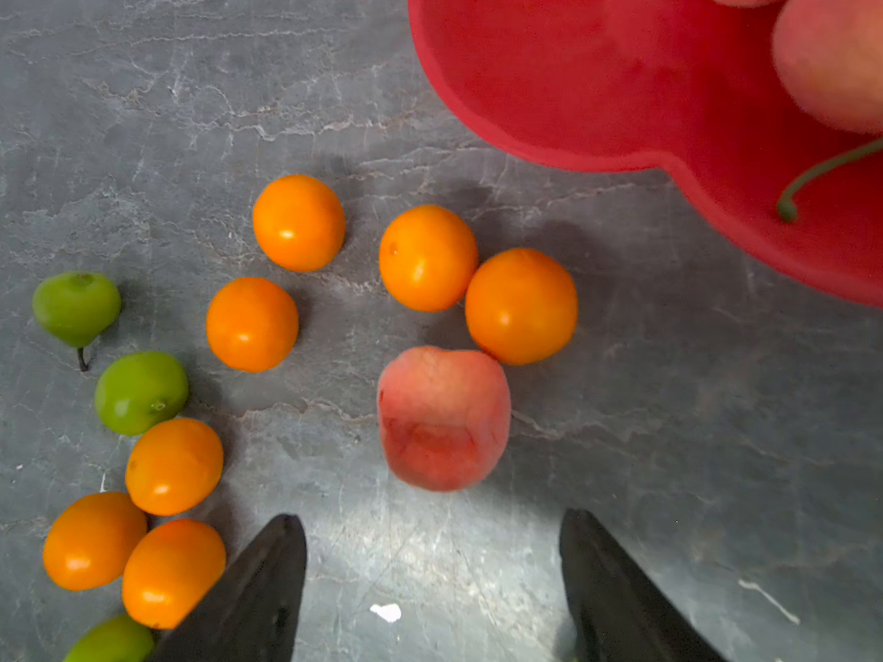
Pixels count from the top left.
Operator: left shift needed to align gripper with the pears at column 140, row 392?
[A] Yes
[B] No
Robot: A
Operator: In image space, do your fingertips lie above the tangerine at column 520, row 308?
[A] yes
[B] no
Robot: B
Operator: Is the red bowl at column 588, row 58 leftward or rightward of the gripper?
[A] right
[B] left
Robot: A
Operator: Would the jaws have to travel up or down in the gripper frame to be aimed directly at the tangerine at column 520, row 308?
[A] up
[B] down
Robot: A
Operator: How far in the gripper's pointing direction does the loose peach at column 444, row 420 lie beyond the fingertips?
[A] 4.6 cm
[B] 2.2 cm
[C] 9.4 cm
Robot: B
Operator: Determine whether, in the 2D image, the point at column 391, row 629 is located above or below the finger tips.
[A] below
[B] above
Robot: A
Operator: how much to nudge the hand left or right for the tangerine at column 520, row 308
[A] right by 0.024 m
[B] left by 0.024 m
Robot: A
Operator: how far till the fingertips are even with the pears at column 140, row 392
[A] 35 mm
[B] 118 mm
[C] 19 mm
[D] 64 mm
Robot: D
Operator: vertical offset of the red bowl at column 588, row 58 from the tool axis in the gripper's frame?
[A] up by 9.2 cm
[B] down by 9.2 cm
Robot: A
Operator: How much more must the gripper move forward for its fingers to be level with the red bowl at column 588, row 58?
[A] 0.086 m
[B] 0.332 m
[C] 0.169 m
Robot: A
